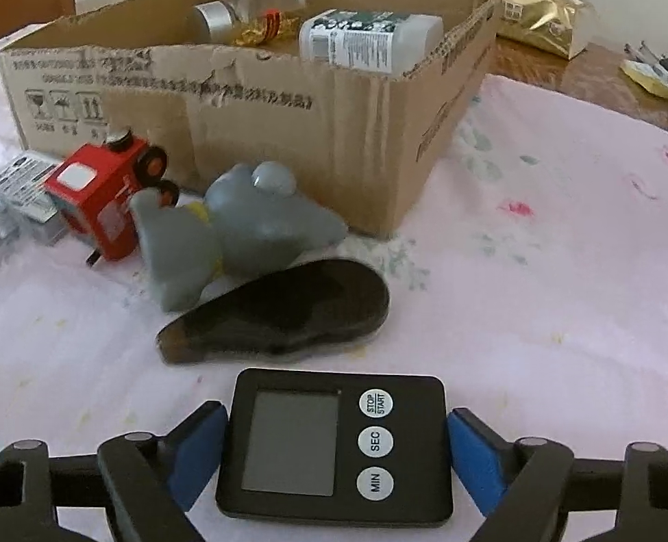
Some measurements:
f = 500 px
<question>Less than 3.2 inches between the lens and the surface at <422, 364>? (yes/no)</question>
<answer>no</answer>
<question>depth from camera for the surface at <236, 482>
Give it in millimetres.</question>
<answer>approx. 126 millimetres</answer>
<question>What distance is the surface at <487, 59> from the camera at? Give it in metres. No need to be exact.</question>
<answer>approx. 0.35 metres</answer>
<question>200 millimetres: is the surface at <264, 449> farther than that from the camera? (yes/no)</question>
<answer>no</answer>
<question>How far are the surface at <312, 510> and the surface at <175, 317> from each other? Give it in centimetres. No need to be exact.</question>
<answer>approx. 10 centimetres</answer>
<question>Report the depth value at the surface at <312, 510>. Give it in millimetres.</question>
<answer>approx. 120 millimetres</answer>
